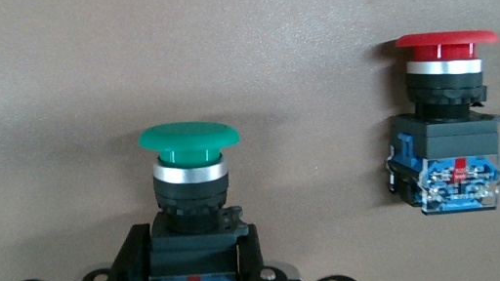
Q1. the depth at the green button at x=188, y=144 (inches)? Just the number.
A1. 5.3

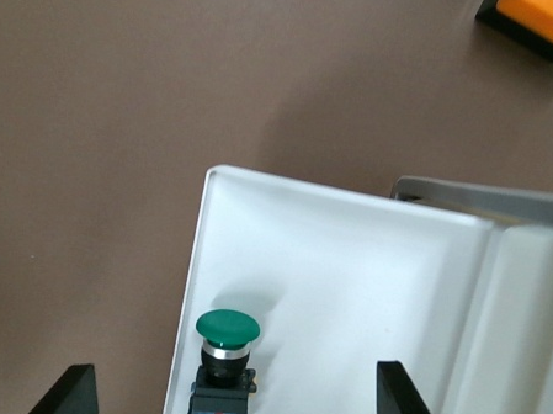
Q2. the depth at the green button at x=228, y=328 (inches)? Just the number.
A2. 11.0

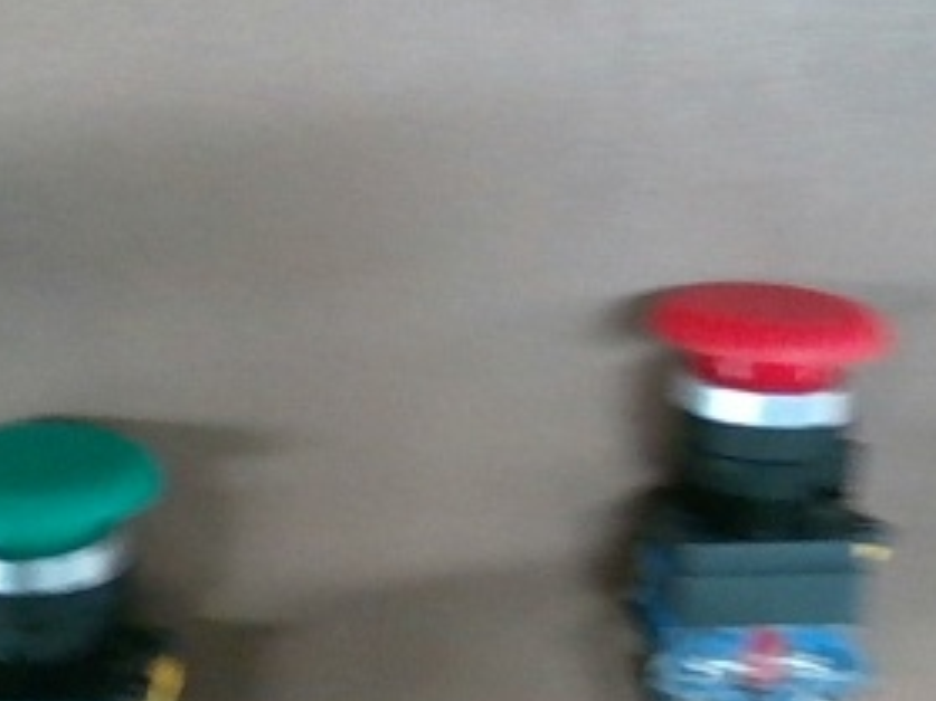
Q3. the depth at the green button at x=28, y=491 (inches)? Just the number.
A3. 8.0

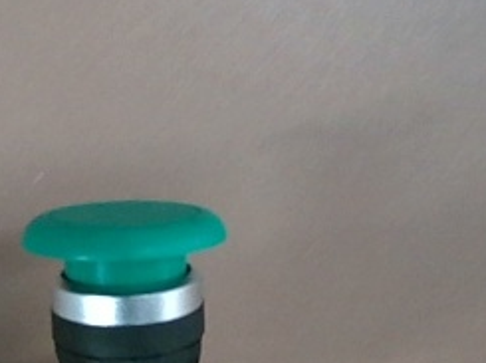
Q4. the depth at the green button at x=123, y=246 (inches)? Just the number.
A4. 5.4

